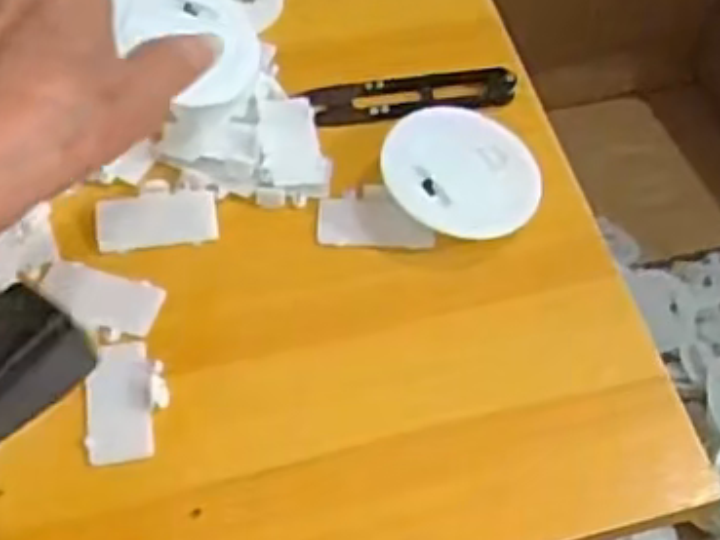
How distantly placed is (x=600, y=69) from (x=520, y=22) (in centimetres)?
10.2

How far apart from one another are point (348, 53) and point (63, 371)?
244 mm

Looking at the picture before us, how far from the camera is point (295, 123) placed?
0.47 meters

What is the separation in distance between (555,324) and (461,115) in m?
0.10

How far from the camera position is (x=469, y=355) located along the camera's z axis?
1.352ft

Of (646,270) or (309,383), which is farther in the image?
(646,270)

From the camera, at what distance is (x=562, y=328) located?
42.0cm

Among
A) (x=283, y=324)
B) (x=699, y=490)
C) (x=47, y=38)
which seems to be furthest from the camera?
(x=283, y=324)

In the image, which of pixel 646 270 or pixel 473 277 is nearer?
pixel 473 277

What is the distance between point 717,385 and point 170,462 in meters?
0.58

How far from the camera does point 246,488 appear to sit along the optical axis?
1.274 feet

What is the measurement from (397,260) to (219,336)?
0.255 ft

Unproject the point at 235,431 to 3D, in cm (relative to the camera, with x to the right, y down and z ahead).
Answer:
(-4.6, 5.9, 39.9)

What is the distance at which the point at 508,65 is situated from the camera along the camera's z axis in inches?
19.58

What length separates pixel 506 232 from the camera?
1.456ft

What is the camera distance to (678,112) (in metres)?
1.12

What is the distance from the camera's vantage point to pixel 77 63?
0.33 m

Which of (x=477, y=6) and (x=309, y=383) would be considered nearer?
(x=309, y=383)

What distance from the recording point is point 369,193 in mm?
457

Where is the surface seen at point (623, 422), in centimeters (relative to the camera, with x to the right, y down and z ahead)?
(9.6, 5.6, 39.4)

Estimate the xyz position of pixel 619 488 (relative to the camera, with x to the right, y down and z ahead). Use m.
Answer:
(0.091, 0.077, 0.381)

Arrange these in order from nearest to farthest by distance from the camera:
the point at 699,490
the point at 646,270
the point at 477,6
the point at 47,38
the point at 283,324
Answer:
the point at 47,38 < the point at 699,490 < the point at 283,324 < the point at 477,6 < the point at 646,270

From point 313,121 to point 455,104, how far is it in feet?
0.21
